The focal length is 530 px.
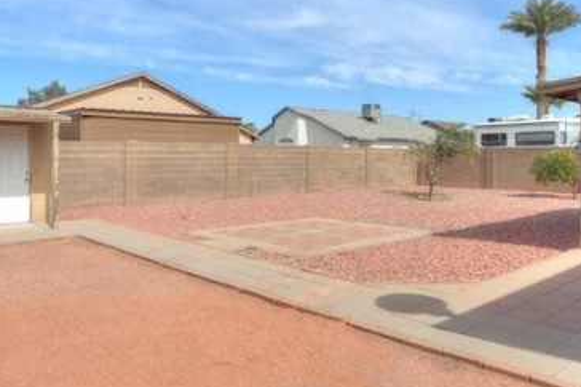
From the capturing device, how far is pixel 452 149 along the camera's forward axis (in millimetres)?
17471

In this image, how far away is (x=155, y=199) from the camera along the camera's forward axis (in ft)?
53.1

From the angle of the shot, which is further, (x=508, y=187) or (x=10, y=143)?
(x=508, y=187)

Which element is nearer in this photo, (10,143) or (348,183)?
(10,143)

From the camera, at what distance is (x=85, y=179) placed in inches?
581

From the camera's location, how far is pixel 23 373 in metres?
4.09

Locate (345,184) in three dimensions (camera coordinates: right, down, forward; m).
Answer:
(2.27, -0.37, 21.42)

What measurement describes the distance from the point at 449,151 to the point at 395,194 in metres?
3.02

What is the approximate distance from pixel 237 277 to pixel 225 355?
2.52 metres

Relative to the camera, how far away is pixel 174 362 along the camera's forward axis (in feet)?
13.9

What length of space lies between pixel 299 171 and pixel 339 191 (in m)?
2.06

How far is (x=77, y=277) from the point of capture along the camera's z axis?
727 cm

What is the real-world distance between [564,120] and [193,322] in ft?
61.9

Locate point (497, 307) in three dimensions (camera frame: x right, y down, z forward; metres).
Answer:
(2.04, 1.12, 5.17)

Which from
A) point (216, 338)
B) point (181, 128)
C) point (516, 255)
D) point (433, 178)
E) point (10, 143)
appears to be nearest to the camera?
point (216, 338)

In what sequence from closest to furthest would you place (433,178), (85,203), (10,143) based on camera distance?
(10,143), (85,203), (433,178)

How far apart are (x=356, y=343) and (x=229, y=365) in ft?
3.55

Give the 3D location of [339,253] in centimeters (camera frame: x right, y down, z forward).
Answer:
(78, 93, 837)

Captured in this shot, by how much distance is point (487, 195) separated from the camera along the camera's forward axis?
18643mm

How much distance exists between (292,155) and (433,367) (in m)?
15.8

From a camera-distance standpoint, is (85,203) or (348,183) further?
(348,183)

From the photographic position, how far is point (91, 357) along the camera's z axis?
437 cm

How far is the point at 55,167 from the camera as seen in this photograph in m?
11.4
